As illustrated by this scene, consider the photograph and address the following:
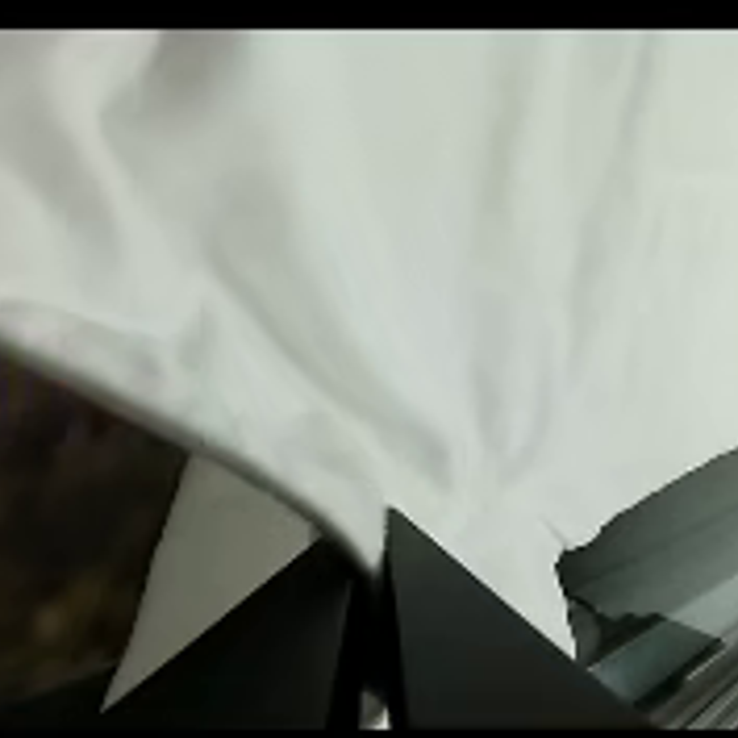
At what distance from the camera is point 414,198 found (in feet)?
0.85

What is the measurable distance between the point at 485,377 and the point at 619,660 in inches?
10.50

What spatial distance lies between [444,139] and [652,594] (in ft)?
1.10

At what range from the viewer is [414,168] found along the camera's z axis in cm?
25.7

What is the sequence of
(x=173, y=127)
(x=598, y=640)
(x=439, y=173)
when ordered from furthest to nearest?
1. (x=598, y=640)
2. (x=439, y=173)
3. (x=173, y=127)

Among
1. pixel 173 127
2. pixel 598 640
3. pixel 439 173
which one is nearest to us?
pixel 173 127

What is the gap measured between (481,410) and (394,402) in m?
0.05

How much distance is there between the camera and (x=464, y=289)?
0.28 meters

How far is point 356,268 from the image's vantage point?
0.791 ft

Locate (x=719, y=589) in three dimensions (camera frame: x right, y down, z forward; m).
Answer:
(0.205, 0.130, 0.583)

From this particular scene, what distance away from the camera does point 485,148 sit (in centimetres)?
27.5

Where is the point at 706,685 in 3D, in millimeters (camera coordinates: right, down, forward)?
(205, 193, 603)

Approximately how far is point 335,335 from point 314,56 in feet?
0.21

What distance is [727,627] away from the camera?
0.62m

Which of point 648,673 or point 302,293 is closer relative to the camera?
point 302,293

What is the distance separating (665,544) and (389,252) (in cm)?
32.7

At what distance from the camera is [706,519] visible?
0.55 m

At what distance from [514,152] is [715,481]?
0.33 metres

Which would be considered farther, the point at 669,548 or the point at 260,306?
the point at 669,548

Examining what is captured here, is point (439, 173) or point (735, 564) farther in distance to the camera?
point (735, 564)

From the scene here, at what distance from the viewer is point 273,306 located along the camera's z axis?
0.22 m

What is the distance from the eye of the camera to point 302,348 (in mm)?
231

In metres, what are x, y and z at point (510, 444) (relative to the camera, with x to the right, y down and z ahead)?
(0.044, 0.023, 0.311)
